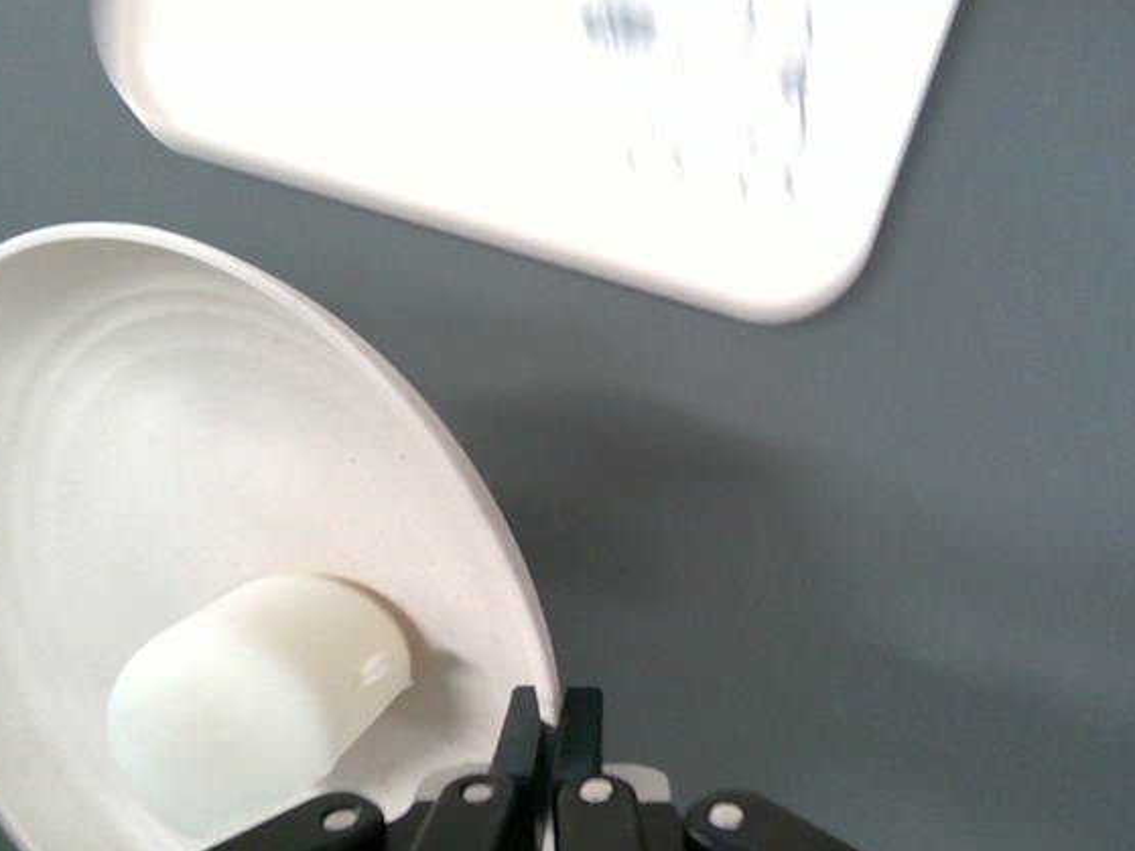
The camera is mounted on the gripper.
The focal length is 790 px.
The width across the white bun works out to 44 mm.
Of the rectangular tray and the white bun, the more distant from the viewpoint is the rectangular tray.
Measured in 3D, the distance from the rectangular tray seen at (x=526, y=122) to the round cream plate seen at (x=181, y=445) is 175 mm.
